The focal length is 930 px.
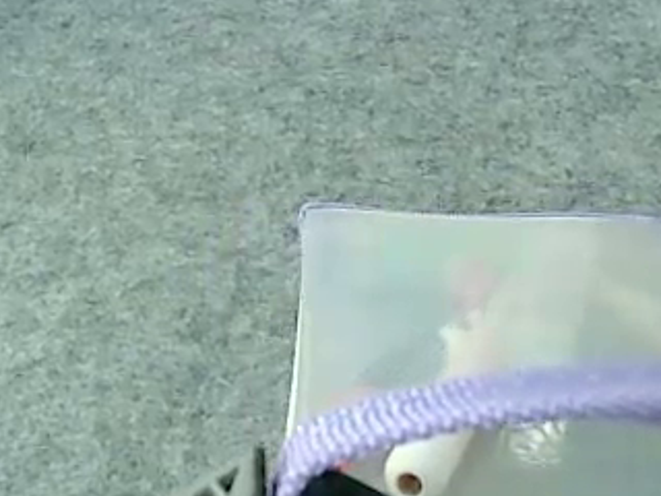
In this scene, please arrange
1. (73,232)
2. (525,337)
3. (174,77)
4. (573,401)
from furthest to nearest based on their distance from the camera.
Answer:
(174,77)
(73,232)
(525,337)
(573,401)

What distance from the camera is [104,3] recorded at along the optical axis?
0.404m

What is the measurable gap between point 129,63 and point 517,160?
0.160 m

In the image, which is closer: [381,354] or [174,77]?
[381,354]

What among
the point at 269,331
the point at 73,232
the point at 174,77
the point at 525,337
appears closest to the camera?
the point at 525,337

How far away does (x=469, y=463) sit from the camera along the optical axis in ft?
0.819

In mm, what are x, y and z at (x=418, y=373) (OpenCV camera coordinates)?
(26, 36, 269)

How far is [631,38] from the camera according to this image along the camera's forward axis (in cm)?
36.4

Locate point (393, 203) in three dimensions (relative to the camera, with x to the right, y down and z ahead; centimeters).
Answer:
(2.2, -1.6, 33.1)

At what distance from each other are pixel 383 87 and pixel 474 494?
17.3 centimetres

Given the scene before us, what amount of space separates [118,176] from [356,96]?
94 millimetres

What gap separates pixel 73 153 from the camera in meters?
0.359

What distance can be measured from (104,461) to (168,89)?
0.506ft

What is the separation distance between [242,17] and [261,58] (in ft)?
0.082

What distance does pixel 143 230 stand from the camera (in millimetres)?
334

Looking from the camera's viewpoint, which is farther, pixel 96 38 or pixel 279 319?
pixel 96 38

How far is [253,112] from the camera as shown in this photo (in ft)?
1.185

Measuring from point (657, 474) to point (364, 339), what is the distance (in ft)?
0.300

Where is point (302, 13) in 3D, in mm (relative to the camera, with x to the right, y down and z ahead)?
(-11, -95, 389)

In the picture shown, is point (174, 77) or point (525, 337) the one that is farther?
point (174, 77)

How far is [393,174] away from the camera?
338 mm

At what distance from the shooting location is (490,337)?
0.895 ft

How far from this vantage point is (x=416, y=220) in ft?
1.063
